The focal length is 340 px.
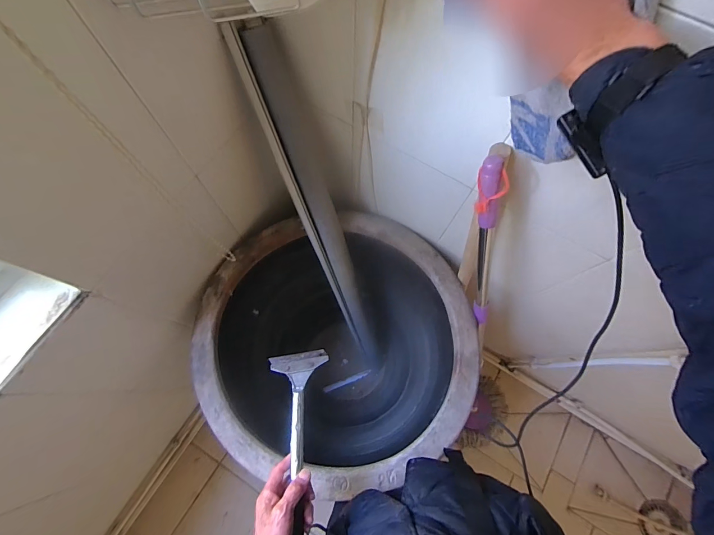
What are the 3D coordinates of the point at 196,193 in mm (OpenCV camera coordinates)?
(-292, -134, 621)

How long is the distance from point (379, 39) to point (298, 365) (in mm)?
508

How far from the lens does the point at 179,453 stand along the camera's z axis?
3.952ft

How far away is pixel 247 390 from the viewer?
0.978 meters

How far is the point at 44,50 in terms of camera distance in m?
0.294

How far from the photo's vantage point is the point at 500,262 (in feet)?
2.501

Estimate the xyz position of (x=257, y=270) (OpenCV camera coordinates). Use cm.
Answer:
(-29.8, 0.8, 102.6)

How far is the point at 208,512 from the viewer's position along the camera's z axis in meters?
1.244

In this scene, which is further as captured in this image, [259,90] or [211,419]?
[211,419]

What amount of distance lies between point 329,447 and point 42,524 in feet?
2.298

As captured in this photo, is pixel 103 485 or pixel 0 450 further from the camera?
pixel 103 485

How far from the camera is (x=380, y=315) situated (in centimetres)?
147.5

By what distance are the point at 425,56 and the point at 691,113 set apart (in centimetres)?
30.8

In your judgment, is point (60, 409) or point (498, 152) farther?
point (60, 409)

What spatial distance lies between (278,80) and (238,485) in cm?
138.3

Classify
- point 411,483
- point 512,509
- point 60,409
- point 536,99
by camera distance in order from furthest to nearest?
point 60,409 > point 411,483 > point 512,509 > point 536,99

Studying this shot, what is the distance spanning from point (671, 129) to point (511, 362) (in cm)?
119.0

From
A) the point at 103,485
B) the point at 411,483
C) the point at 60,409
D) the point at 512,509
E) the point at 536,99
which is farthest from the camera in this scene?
the point at 103,485

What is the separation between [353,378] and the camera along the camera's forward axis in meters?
1.377

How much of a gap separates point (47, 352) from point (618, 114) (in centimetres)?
75.5

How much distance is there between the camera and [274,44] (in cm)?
53.3

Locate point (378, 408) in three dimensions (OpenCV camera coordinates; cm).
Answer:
(8.0, 53.5, 129.1)

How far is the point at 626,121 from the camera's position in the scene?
0.257 m
